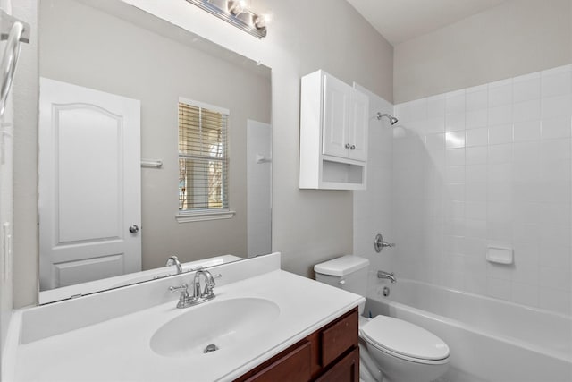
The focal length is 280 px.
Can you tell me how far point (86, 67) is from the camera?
913 millimetres

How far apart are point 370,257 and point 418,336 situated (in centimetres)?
81

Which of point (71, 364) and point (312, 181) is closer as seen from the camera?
point (71, 364)

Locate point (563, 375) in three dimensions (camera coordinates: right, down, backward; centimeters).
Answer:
(135, 89, -137)

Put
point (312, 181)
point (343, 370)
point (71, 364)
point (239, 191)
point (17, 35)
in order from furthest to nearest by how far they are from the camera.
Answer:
point (312, 181)
point (239, 191)
point (343, 370)
point (71, 364)
point (17, 35)

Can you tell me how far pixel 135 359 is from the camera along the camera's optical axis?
2.29 ft

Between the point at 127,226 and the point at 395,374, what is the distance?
1.48 metres

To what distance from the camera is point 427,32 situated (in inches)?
96.7

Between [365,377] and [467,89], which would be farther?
[467,89]

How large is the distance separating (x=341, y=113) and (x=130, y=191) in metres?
1.21

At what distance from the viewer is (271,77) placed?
4.90 feet

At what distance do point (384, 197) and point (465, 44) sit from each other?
1.39 metres

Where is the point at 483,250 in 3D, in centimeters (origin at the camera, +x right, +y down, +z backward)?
(154, 46, -219)

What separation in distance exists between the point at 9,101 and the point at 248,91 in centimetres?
88

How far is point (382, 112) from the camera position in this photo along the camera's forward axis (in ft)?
8.16

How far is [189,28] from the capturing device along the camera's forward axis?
1170 millimetres

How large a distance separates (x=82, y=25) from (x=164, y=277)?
0.90m

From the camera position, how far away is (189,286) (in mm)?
1145

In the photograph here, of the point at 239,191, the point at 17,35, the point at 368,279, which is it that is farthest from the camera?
the point at 368,279

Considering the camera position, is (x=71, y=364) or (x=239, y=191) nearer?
(x=71, y=364)

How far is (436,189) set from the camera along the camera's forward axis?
95.5 inches

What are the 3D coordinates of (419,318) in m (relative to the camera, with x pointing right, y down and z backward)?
(0.85, 0.82, -1.80)

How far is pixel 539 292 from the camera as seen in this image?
1957 millimetres
